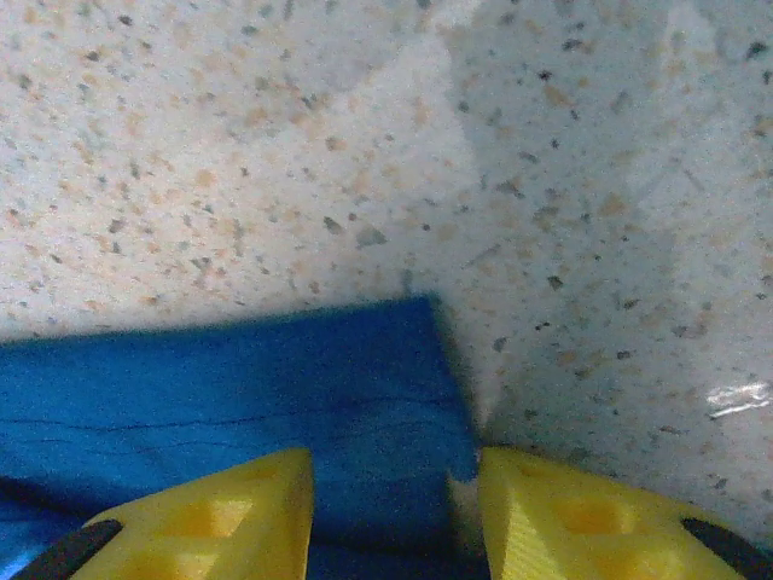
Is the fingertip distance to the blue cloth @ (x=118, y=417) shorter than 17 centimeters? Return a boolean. True
